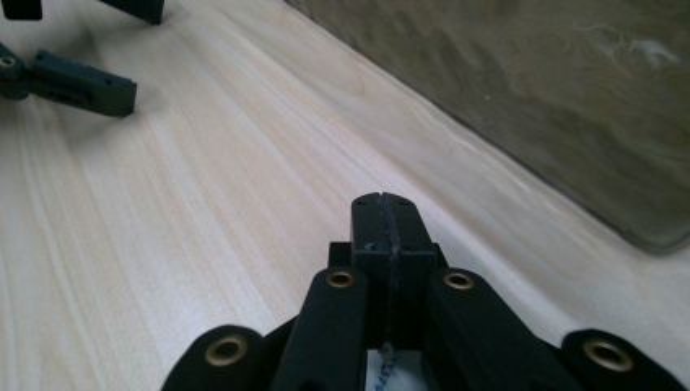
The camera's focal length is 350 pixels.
Between the bin wall at (x=529, y=98) and pixel (x=630, y=30), which is further from where the shot was taken? Reply in plain English.
The bin wall at (x=529, y=98) lies farther out.

how far pixel (x=316, y=41) from pixel (x=547, y=26)
Answer in centimetres. A rough figure will do. Reply in plain English.
My estimate is 13 cm.

Which one is less deep in the scene, pixel (x=316, y=41) or pixel (x=334, y=191)? Reply in plain English.
Pixel (x=334, y=191).

depth of pixel (x=240, y=181)
Answer in centimetres. A rough figure will do. Reply in plain English.
16 cm from the camera.

what is distance of pixel (x=121, y=23) to the camera
Answer in centimetres. A rough figure will do. Reply in plain English.
Close to 25 cm.

For this image, determine the depth of pixel (x=547, y=26). Answer in centimetres. A rough figure will do. Reply in plain English.
About 9 cm from the camera.

